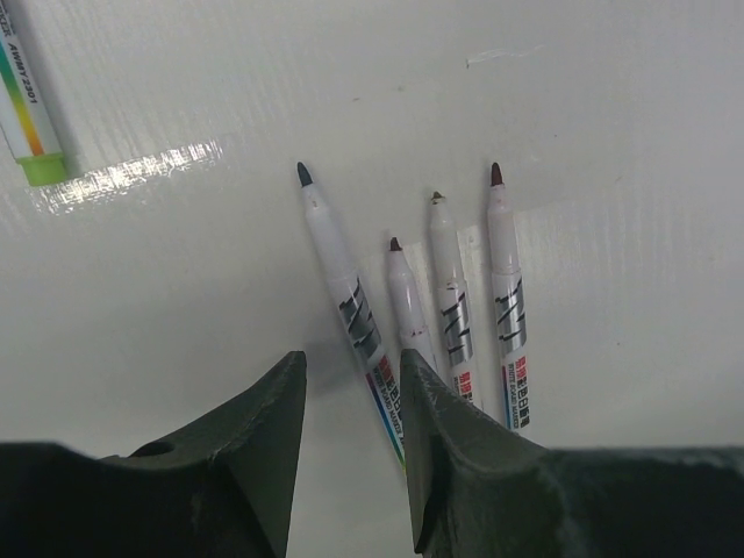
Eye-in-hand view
> Which way should I jog the tool to line it up with the green cap at 44,169, left or right?
left
> How far would my fingertips travel in a straight line to get to the white pen at 340,266 (centimetres)? Just the number.
3.1
> Determine the axial distance between the fingertips and the green cap at 44,169. Give it in centimetres. Just the number.
2.1
